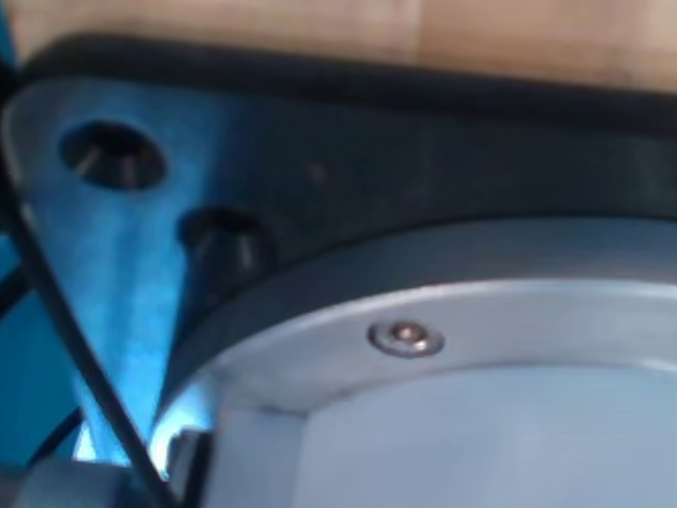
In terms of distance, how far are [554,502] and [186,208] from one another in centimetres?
5.6

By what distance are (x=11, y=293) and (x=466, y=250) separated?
0.15 metres

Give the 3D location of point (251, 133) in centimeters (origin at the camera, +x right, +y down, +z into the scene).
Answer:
(-1.0, -1.3, 13.7)

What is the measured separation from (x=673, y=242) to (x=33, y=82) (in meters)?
0.07

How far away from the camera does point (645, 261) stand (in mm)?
125

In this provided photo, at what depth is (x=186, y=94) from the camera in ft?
0.44

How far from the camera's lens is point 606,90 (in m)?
0.13

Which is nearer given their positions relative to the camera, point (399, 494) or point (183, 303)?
point (399, 494)

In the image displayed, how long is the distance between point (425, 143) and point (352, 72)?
1.1 cm

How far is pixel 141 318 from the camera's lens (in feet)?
0.56

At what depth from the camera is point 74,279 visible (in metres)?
0.17

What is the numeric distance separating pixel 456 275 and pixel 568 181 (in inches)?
0.68

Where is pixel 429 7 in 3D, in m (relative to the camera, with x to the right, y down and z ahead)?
(0.009, -0.025, 0.124)

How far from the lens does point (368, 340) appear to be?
14.2 cm

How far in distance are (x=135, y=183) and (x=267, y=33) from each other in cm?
2.8

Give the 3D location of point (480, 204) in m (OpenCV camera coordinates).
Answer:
(0.016, -0.006, 0.141)

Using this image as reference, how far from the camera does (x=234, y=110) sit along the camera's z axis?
0.13 m

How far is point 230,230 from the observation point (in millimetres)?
153

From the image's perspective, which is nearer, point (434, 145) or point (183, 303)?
point (434, 145)

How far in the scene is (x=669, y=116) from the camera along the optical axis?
5.07 inches
